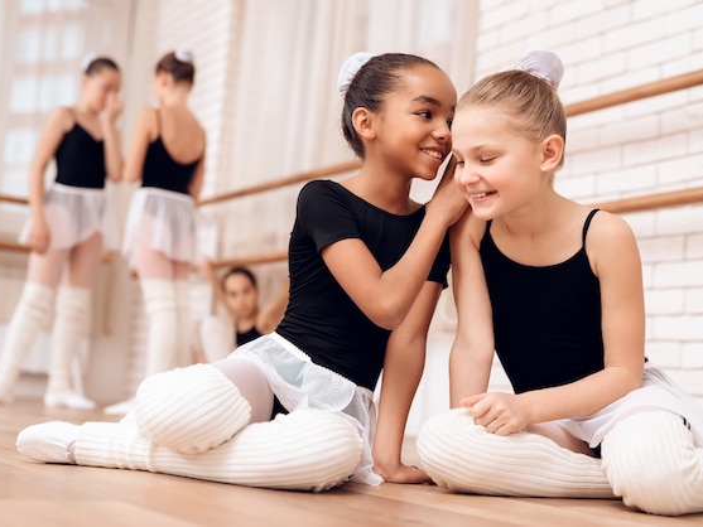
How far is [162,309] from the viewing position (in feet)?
10.1

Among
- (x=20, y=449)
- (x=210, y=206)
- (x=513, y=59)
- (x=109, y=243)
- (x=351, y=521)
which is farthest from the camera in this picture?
(x=210, y=206)

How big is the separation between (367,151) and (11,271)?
3.08m

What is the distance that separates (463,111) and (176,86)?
77.4 inches

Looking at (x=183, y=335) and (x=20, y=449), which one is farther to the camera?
(x=183, y=335)

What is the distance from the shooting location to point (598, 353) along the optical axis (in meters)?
1.42

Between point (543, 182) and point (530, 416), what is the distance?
0.36 m

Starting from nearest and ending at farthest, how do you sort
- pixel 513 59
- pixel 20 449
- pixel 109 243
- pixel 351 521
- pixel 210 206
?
pixel 351 521 < pixel 20 449 < pixel 513 59 < pixel 109 243 < pixel 210 206

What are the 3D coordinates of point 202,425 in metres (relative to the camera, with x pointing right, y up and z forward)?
(-0.20, -0.21, 1.23)

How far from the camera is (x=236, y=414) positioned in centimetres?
126

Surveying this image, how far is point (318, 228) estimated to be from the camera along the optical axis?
142 centimetres

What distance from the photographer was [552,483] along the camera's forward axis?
1.33 m

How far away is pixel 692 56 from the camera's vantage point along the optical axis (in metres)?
2.31

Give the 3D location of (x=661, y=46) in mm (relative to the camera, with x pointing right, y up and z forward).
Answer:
(790, 554, 2403)

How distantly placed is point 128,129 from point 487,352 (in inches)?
140

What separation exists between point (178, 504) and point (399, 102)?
75 cm

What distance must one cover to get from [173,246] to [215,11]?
164 centimetres

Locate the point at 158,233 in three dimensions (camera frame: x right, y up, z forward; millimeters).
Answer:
(-629, 97, 3057)

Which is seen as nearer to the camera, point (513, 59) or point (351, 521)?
point (351, 521)

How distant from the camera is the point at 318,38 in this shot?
3557 mm

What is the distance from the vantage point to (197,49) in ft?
14.5

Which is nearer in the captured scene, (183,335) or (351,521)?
(351,521)

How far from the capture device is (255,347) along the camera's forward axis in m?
1.45
